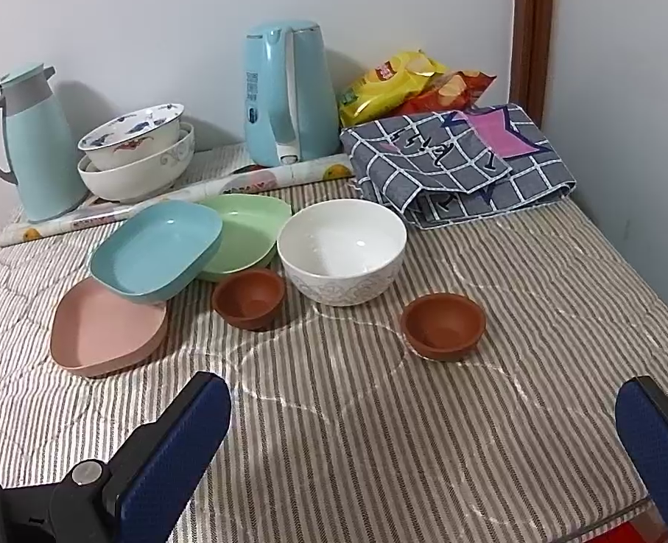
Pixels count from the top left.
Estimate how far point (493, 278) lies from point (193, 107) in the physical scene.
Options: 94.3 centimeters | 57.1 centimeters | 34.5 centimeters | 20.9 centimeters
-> 57.1 centimeters
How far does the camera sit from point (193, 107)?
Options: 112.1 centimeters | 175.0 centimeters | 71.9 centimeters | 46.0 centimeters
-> 71.9 centimeters
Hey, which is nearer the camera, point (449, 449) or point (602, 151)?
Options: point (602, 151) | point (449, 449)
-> point (449, 449)
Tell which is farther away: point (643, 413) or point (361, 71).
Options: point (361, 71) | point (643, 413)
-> point (361, 71)
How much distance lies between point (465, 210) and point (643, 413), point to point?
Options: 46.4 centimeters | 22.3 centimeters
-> 46.4 centimeters
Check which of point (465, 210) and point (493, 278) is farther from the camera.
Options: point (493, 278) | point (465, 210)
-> point (465, 210)
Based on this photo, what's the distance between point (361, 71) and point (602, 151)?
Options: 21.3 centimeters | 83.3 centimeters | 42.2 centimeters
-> 42.2 centimeters
